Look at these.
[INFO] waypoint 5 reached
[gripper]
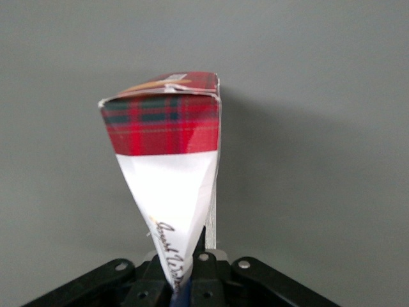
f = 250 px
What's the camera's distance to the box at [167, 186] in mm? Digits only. 80
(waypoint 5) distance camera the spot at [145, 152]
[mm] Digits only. 75
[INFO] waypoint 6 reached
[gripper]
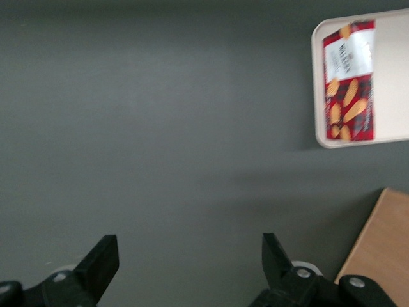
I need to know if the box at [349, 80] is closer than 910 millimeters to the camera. Yes.
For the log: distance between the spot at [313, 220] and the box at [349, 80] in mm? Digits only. 321
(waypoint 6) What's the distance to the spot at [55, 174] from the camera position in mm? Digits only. 573
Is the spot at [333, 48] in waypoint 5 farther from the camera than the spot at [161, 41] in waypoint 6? No.
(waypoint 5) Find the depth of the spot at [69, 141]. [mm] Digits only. 261
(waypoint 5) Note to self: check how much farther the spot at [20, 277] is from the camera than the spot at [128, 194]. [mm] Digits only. 84
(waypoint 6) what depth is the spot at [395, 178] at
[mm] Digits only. 569
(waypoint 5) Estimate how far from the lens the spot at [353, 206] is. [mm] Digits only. 256
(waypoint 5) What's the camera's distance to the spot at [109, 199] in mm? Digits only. 287
